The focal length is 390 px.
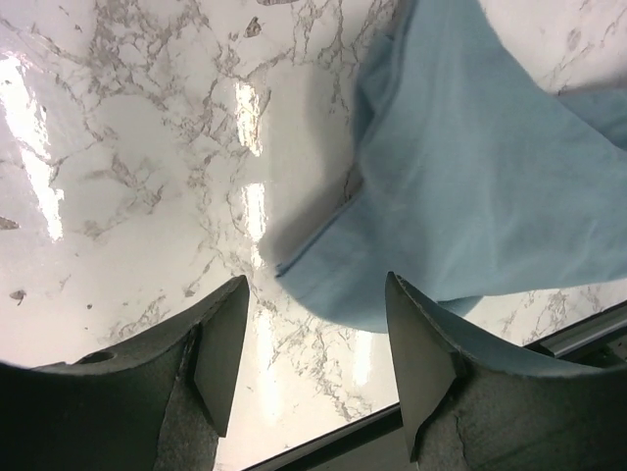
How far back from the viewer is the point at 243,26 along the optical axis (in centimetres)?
15.7

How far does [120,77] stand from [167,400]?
0.420ft

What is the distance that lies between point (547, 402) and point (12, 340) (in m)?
0.208

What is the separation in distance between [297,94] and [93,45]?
0.083m

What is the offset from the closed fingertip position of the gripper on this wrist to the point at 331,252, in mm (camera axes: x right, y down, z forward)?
(9, -10, 69)

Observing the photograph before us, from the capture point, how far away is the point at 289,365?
0.254 metres

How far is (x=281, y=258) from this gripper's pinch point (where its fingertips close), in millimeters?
68

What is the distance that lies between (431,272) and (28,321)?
212 millimetres

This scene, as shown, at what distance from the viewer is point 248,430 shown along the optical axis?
0.263 metres

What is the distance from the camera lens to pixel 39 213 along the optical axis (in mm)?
153

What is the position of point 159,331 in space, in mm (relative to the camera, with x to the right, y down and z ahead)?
(-38, 22, 91)

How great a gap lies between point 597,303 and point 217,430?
47.0cm

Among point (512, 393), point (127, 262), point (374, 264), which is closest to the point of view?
point (512, 393)

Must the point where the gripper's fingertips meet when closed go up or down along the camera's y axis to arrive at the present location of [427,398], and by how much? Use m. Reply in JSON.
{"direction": "down", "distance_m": 0.021}

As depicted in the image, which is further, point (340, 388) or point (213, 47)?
point (340, 388)

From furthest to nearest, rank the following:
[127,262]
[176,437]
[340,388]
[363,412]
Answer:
[363,412]
[340,388]
[127,262]
[176,437]

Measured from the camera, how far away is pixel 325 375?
27.4 centimetres

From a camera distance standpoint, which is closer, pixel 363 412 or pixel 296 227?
pixel 296 227

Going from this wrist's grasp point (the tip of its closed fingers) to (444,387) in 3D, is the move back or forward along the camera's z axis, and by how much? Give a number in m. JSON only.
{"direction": "back", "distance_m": 0.069}

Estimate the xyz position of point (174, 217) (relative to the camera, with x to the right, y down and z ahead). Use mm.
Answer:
(-67, -9, 178)

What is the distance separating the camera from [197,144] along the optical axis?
169 millimetres

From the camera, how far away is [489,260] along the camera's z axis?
0.267 meters

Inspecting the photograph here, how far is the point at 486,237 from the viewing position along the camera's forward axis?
0.257m

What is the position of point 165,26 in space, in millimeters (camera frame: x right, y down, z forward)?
(-59, -81, 145)

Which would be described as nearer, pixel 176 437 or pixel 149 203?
pixel 176 437

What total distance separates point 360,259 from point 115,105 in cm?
14.4

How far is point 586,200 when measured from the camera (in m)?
0.289
